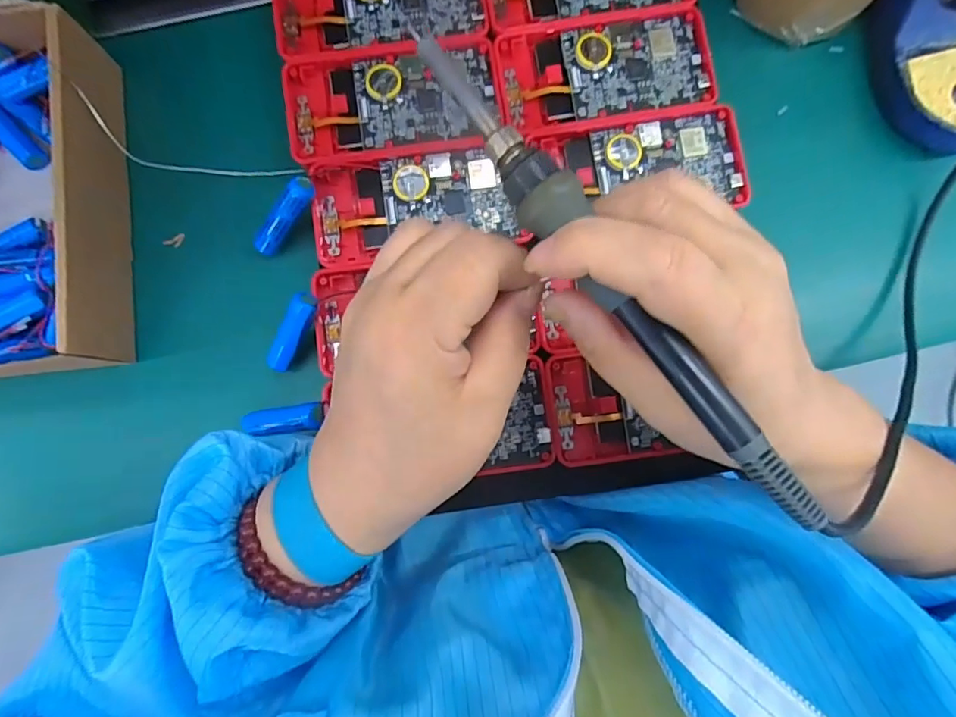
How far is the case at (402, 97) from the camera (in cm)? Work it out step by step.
Opposite edges: (286, 117), (497, 87)
Physical size ≈ 12.4 cm
Size in the image = √((497 − 286)² + (117 − 87)²) = 213 px
Focal length ≈ 530 px
Distance = focal length × physical size / size in the image = 530 × 12.4 / 213 = 30.9 cm
